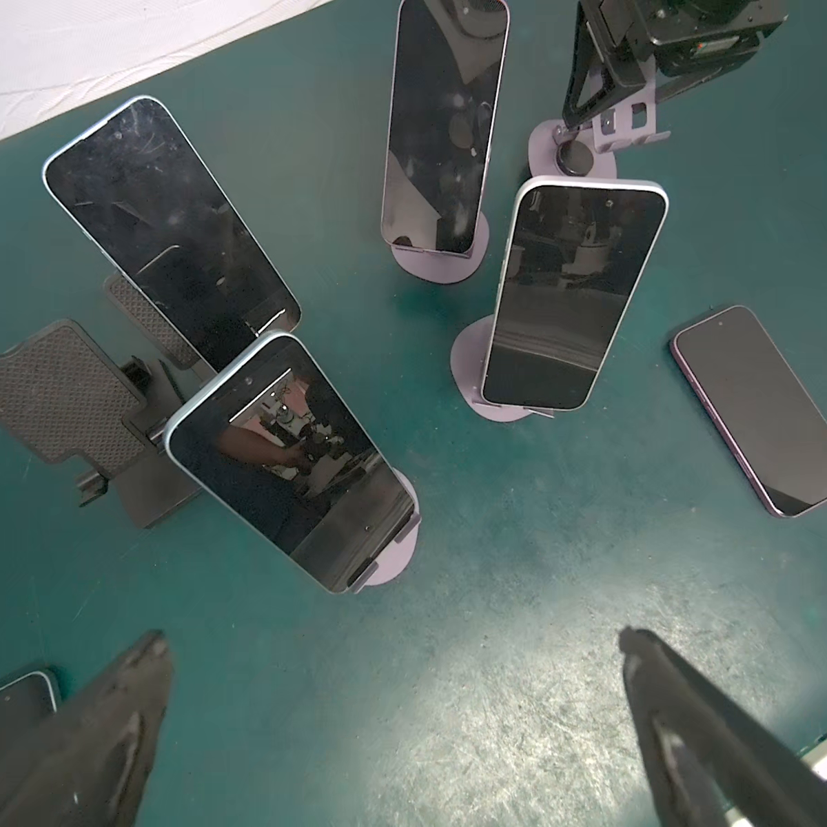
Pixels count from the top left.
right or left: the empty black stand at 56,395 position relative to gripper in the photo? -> left
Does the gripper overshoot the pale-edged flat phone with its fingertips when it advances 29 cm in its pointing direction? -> yes
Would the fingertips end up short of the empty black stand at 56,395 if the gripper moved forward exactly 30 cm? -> no
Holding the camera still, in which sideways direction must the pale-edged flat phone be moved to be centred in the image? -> right
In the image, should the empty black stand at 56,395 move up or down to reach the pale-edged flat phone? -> down
